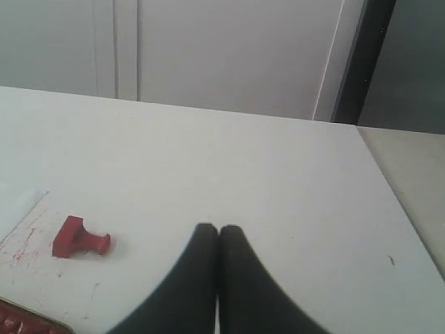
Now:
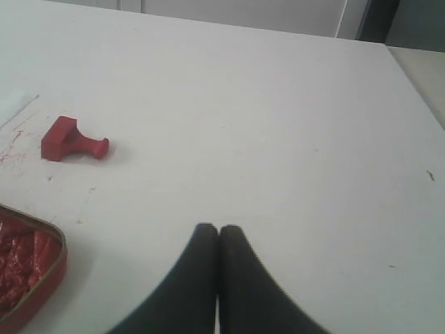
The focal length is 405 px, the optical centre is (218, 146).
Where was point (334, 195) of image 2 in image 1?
[307, 282]
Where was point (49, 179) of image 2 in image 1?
[59, 276]
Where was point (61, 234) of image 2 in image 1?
[72, 332]
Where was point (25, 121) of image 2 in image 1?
[38, 218]
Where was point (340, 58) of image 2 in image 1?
[315, 141]
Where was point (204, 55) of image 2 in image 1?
[194, 143]
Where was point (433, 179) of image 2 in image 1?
[394, 264]
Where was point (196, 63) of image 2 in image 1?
[187, 152]
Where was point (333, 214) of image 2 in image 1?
[305, 301]
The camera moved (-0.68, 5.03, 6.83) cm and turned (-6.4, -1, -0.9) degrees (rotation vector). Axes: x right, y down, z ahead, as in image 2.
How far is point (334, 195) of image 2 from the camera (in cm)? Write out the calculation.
In image 1: (307, 282)
Lens distortion: small
Without the rotation = (307, 282) rotated by (6.4, 1, 0.9) degrees = (310, 235)
Disparity in y = 235 − 195 = 40 px
Pixels from centre = 235 − 146 = 89 px
Depth = (focal length × move down − pixels from centre × move ahead) ÷ disparity = (405 × 5.03 − 89 × 6.83) ÷ 40 = (2037.15 − 607.87) ÷ 40 = 1429.28 ÷ 40 = 35.7 cm
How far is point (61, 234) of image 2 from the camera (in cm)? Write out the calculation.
In image 1: (72, 332)
Lens distortion: small
Without the rotation = (72, 332) rotated by (6.4, 1, 0.9) degrees = (84, 277)
Disparity in y = 277 − 234 = 43 px
Pixels from centre = 277 − 146 = 131 px
Depth = (focal length × move down − pixels from centre × move ahead) ÷ disparity = (405 × 5.03 − 131 × 6.83) ÷ 43 = (2037.15 − 894.73) ÷ 43 = 1142.42 ÷ 43 = 26.6 cm
